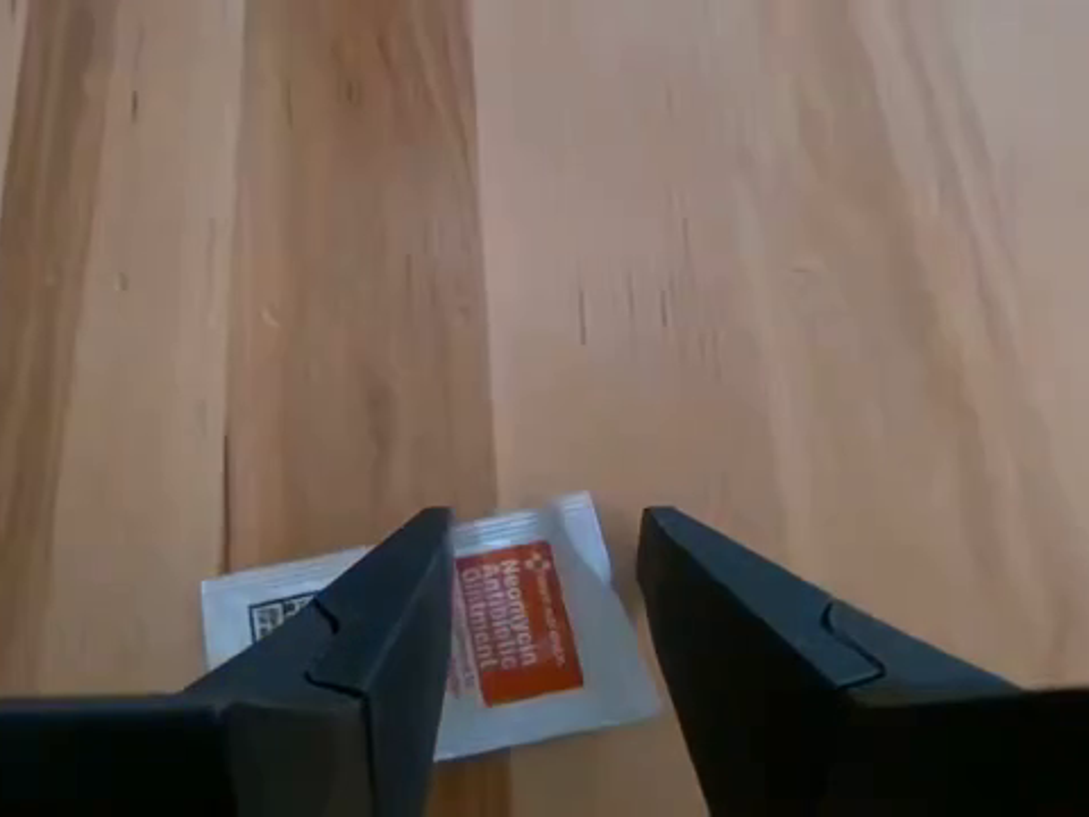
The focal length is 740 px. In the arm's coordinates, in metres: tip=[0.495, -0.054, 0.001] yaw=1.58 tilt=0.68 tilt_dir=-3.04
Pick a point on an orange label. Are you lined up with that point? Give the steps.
Orange label: pixel (516, 625)
Going straight down, the gripper lands at: (559, 535)
Error right in the picture ≈ -0.007 m
Error up in the picture ≈ -0.013 m
Picture right, in the arm's axes = (cos(yaw), sin(yaw)) = (cos(1.58), sin(1.58)) = (-0.009, 1.000)
Picture up, in the arm's axes = (-sin(yaw), cos(yaw)) = (-1.000, -0.009)
Move = error right · picture right + error up · picture up = -0.007 · (-0.009, 1.000) + (-0.013) · (-1.000, -0.009) = (0.013, -0.007) m
Target = tip + move = (0.495, -0.054) + (0.013, -0.007) = (0.508, -0.061) m
Length of the move = √(0.013² + (-0.007)²) = 0.015 m
Lined up (within 0.02 m)? 0.015 < 0.02, so yes
